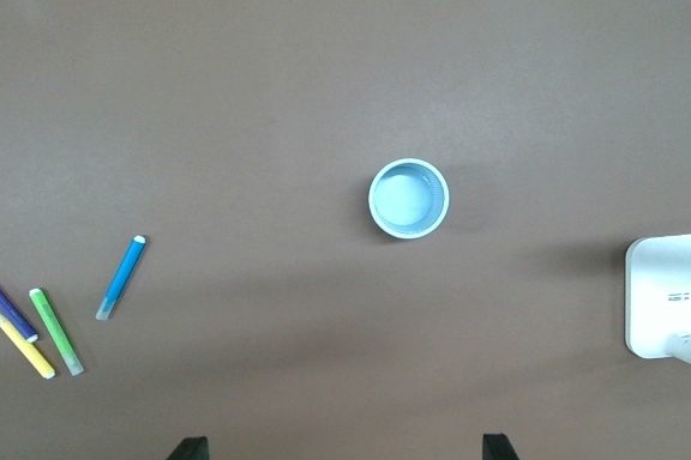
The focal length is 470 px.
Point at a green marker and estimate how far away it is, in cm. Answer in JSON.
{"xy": [42, 304], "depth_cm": 63.8}
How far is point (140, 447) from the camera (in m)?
0.689
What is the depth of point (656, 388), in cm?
66.1
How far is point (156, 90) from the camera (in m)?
0.600
